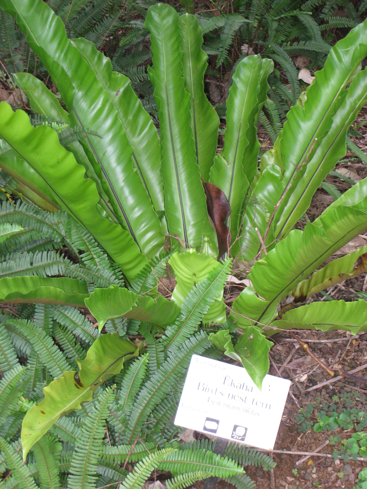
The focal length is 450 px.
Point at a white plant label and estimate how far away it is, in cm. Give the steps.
Position in the image: (231, 403)
Endpoints: (183, 388), (280, 418)
Span in pixels = √((280 - 183)² + (418 - 388)²) = 102 px
Physical span ≈ 17.2 cm
Depth = focal length × physical span / span in pixels = 450 × 17.2 / 102 = 75.9 cm
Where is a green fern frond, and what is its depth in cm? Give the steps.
Position in the image: (164, 382)
Endpoints: (126, 438), (203, 332)
Span in pixels = √((203 - 126)² + (438 - 332)²) = 131 px
Physical span ≈ 22.8 cm
Depth = focal length × physical span / span in pixels = 450 × 22.8 / 131 = 78.3 cm
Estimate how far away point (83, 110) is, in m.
0.85
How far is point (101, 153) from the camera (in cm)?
86.7
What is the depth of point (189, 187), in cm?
89.9
